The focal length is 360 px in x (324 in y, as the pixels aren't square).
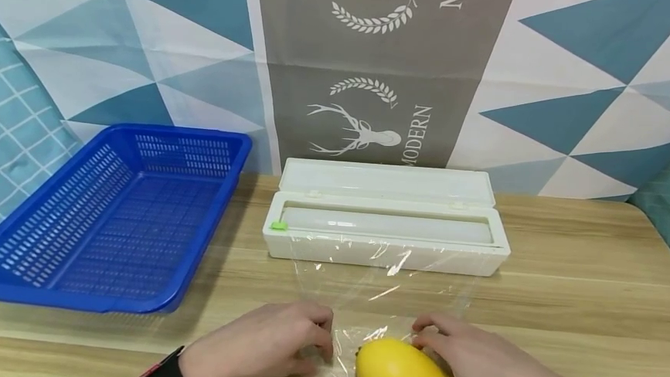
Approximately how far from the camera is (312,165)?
586mm

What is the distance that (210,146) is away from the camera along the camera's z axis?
0.64 metres

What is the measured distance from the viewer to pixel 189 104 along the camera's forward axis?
58.6cm

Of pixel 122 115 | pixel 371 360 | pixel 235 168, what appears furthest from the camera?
pixel 122 115

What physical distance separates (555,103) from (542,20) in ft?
0.46

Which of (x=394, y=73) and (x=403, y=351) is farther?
(x=394, y=73)

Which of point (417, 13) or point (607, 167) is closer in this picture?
point (417, 13)

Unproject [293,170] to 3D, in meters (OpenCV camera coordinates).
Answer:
(-0.068, -0.033, 0.586)

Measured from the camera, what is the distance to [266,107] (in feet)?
1.87

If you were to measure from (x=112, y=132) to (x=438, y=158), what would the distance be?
0.56 metres

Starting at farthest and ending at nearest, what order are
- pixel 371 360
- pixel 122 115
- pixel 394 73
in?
pixel 122 115 > pixel 394 73 > pixel 371 360

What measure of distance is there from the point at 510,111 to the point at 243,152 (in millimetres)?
415

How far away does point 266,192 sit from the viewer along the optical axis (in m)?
0.67

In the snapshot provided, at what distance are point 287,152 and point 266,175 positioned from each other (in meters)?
0.09

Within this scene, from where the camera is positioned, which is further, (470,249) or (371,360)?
(470,249)

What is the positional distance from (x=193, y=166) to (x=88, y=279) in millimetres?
253

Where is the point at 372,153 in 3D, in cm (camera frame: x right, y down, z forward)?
(6.4, -6.7, 61.6)

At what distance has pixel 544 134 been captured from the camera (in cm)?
54.3

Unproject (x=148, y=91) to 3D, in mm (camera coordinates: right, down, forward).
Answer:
(-307, -177, 585)

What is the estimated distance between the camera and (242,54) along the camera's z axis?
0.49 metres

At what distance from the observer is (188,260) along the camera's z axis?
0.44 meters

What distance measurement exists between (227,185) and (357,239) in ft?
0.69

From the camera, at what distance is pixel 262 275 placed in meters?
0.54
